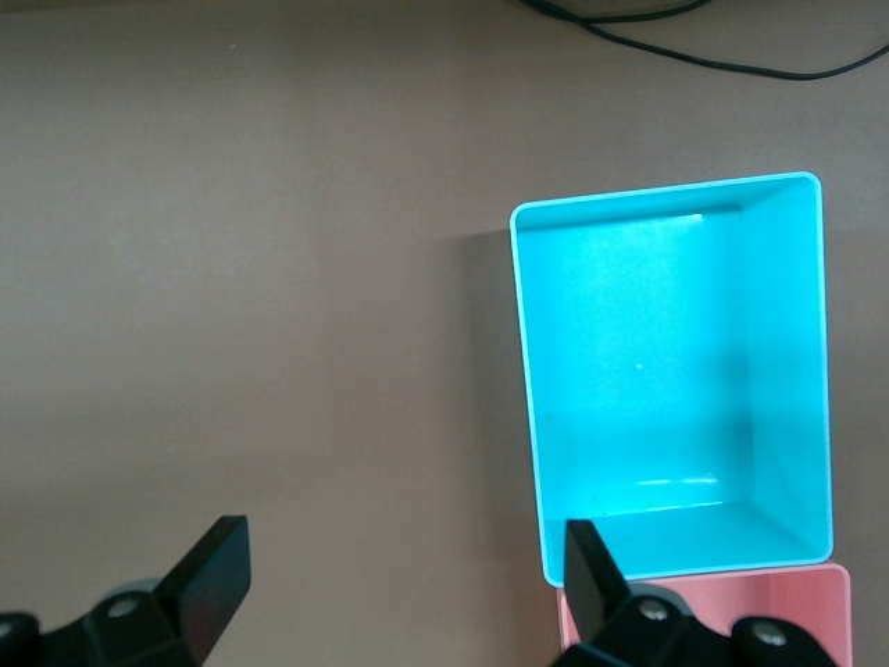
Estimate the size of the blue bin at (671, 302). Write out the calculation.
True span ~ 31.9 cm
Opposite edges: (663, 187), (697, 572)
Apparent span = sqrt((697 - 663)**2 + (572 - 187)**2) = 386 px
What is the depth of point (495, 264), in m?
0.523
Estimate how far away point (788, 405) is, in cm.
47.1
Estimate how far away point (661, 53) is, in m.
0.500
